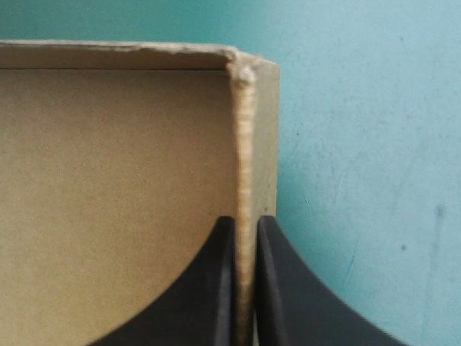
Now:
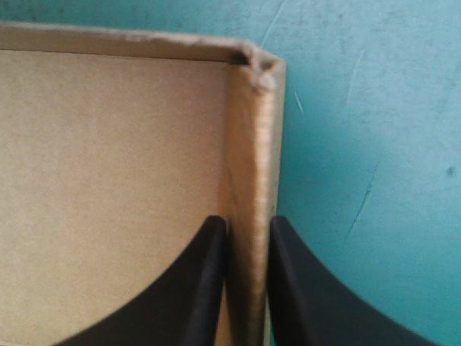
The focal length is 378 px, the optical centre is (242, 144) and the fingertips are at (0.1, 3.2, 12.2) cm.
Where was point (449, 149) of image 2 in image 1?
[401, 233]
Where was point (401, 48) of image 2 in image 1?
[367, 172]
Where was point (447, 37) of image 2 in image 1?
[393, 167]
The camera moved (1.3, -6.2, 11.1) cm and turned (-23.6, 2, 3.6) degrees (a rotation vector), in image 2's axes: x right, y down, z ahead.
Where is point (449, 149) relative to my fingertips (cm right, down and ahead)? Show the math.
In image 1: (401, 233)
Lens distortion: small
Without the rotation = (401, 233) rotated by (23.6, -2, -3.6) degrees = (385, 65)
Shift in y = 65 - 149 = -84 px
Pixels from centre = 65 - 144 = -79 px
Depth = (focal length * move down - pixels from centre * move ahead) / shift = (378 * (-6.2) - (-79) * 11.1) / (-84) = (-2343.6 - (-876.9)) / (-84) = -1466.7 / (-84) = 17.5 cm
Right of the camera = (x - centre x) * depth / focal length = (449 - 242) * 17.5 / 378 = 9.6 cm
Down from the camera = (y - centre y) * depth / focal length = (149 - 144) * 17.5 / 378 = 0.2 cm
Offset = (right, down, depth) - fingertips = (9.6, 0.2, 17.5) - (0.1, 3.2, 12.2) = (9.5, -3.0, 5.3) cm
Between the fingers? no
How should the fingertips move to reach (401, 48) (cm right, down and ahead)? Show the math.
In image 1: (367, 172)
Lens distortion: small
Without the rotation = (367, 172) rotated by (23.6, -2, -3.6) degrees = (356, 4)
Shift in x = 356 - 401 = -45 px
Pixels from centre = 356 - 242 = 114 px
Depth = (focal length * move right - pixels from centre * move ahead) / shift = (378 * 1.3 - 114 * 11.1) / (-45) = (491.4 - 1265.4) / (-45) = -774 / (-45) = 17.2 cm
Right of the camera = (x - centre x) * depth / focal length = (401 - 242) * 17.2 / 378 = 7.2 cm
Down from the camera = (y - centre y) * depth / focal length = (48 - 144) * 17.2 / 378 = -4.4 cm
Offset = (right, down, depth) - fingertips = (7.2, -4.4, 17.2) - (0.1, 3.2, 12.2) = (7.1, -7.6, 5.0) cm
Between the fingers? no
